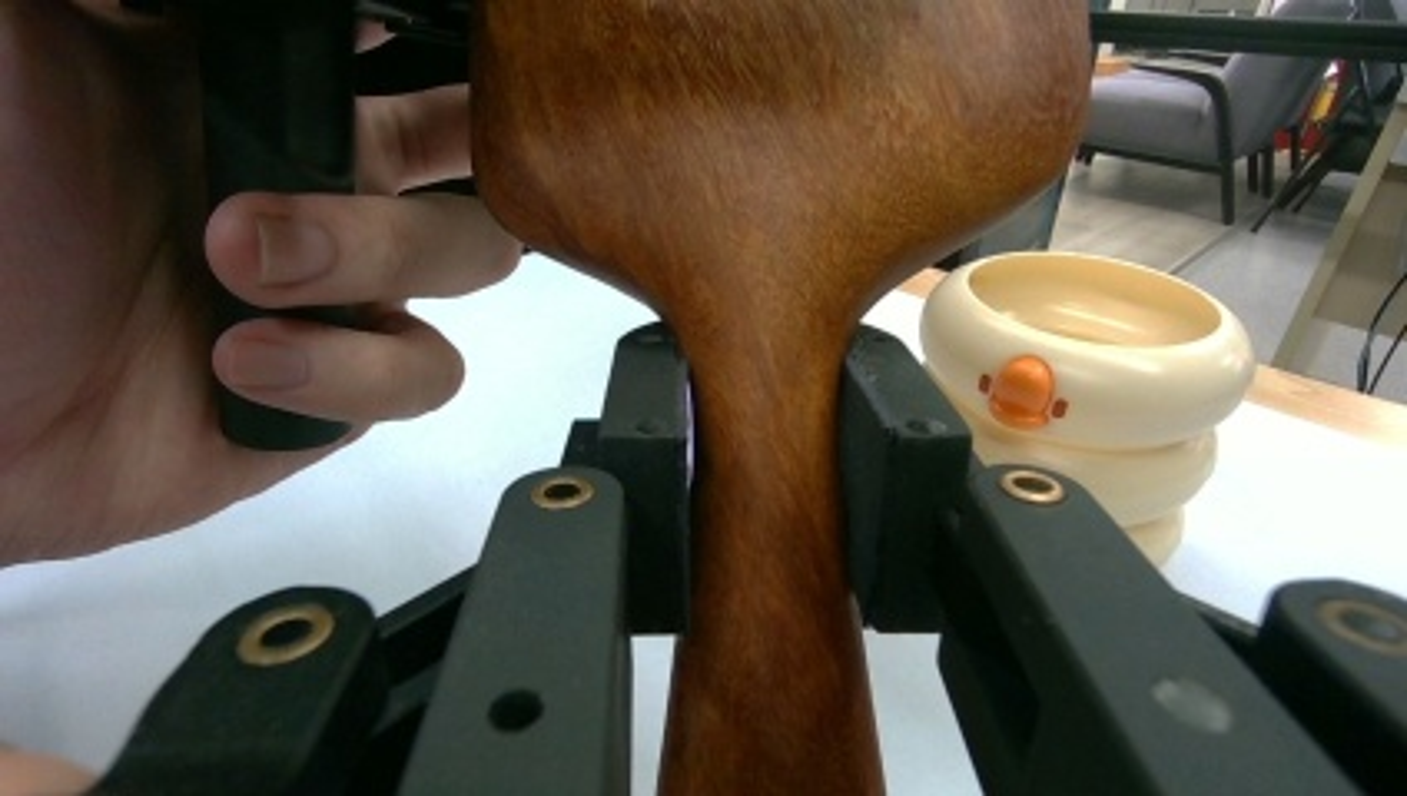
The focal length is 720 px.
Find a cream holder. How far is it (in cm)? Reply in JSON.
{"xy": [1093, 359], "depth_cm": 20.7}
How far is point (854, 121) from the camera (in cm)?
8.8
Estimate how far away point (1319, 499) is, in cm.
30.6
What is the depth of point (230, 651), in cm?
5.6
